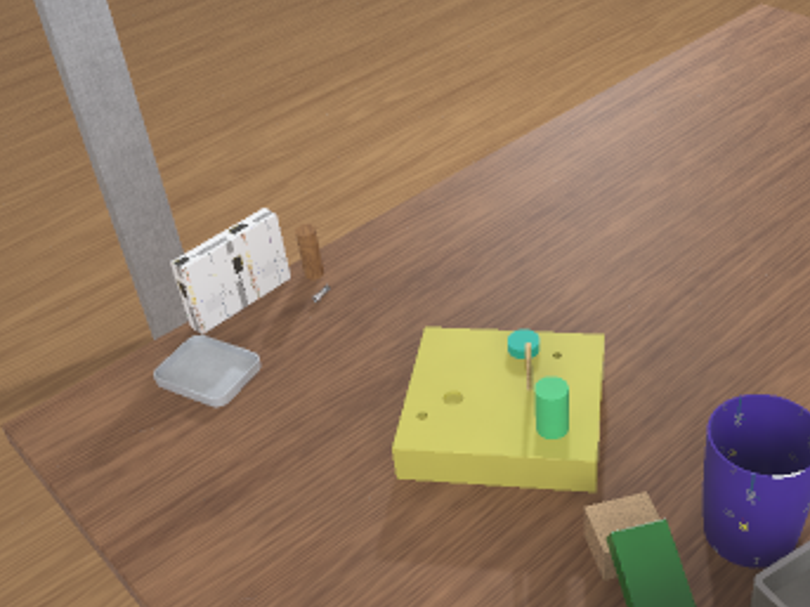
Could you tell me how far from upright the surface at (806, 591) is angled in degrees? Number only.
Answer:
89
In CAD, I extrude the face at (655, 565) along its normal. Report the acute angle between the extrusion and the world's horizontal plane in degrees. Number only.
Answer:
64
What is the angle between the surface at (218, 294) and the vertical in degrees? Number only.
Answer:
0
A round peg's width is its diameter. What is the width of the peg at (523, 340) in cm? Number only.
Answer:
3
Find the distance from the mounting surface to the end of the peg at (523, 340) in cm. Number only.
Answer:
1
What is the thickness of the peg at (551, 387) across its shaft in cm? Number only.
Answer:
3
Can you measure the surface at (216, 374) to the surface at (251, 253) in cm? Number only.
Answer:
14
